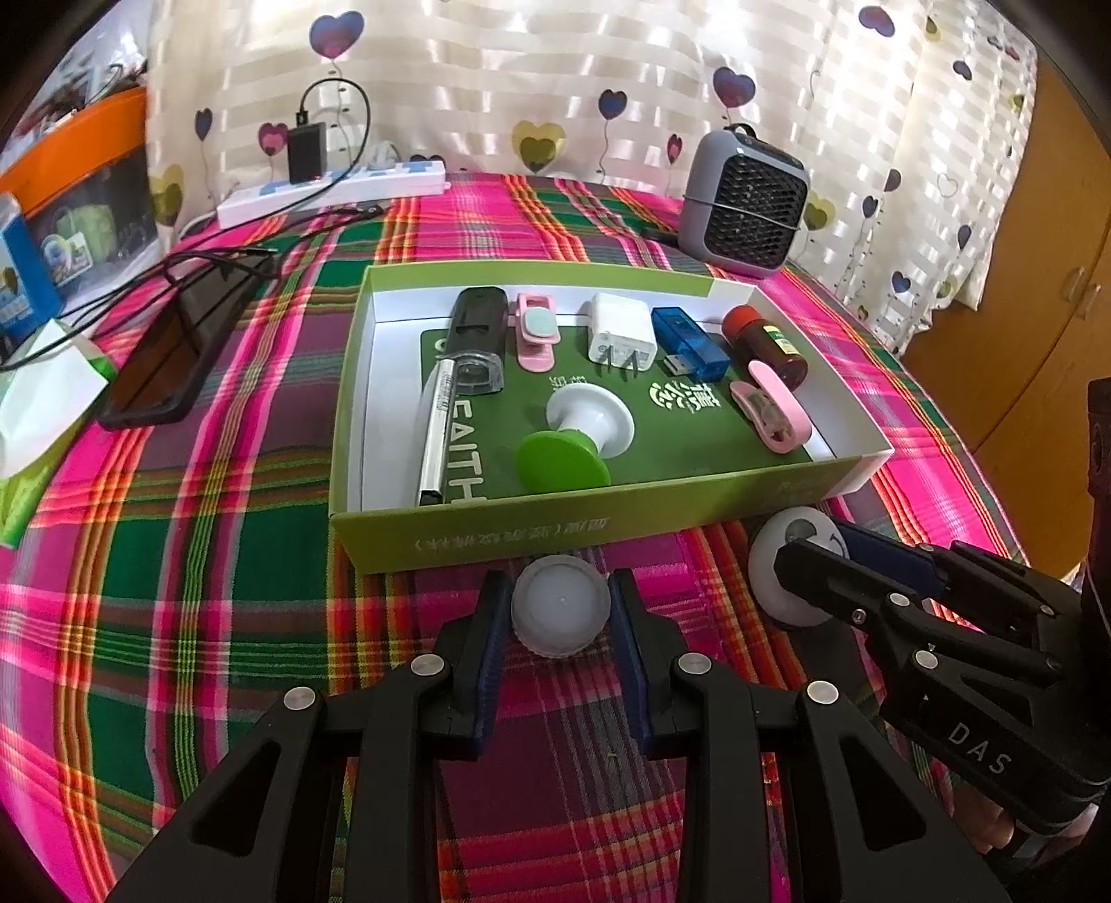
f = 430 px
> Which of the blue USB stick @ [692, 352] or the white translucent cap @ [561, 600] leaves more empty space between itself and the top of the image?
The white translucent cap.
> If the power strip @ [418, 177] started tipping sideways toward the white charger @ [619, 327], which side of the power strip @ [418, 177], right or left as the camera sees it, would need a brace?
Right.
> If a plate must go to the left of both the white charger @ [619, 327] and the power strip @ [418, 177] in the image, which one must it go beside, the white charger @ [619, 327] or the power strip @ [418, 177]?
The power strip.
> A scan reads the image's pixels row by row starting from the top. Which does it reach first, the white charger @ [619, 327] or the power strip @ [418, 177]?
The power strip.
